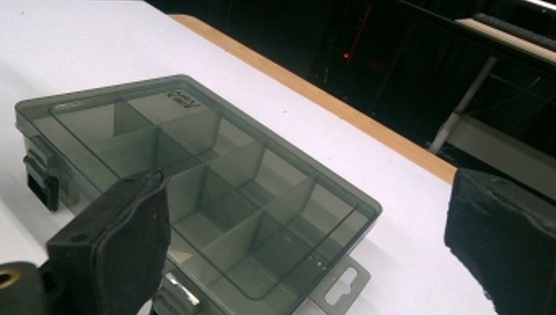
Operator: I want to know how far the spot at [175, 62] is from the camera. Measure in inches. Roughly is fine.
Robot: approx. 17 inches
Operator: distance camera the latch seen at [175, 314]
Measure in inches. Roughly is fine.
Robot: approx. 6 inches
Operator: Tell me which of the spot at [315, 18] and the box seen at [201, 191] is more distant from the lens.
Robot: the spot at [315, 18]
